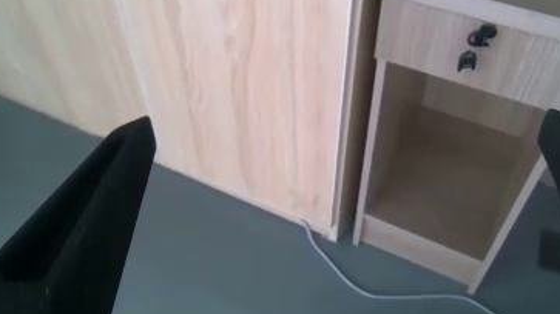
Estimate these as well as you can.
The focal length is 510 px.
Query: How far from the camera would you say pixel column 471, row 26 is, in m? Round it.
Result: 0.64 m or so.
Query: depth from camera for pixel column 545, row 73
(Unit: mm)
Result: I'd estimate 638 mm.
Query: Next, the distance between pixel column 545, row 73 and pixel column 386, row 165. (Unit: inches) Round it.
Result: The distance is about 18 in.
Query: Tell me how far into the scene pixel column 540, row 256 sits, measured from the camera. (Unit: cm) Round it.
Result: Estimated at 110 cm.
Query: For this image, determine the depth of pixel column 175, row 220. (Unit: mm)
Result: 1180 mm, roughly.
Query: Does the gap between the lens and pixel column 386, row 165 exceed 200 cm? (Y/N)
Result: N.
